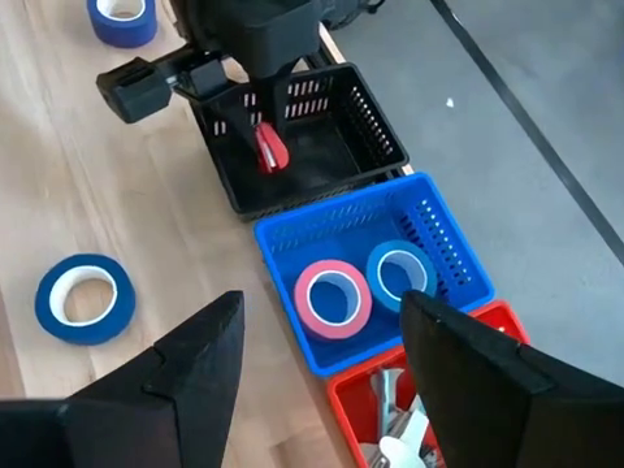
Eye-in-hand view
Operator: If the robot grabbed at the view's centre and missed the blue tape roll near (86, 267), which way should the next attempt move, left or right?
Robot: left
Operator: From the camera's viewpoint, would 'go right of the pink tape roll near (334, 272)' be a good hint for finding the blue tape roll near (86, 267)?
Robot: no
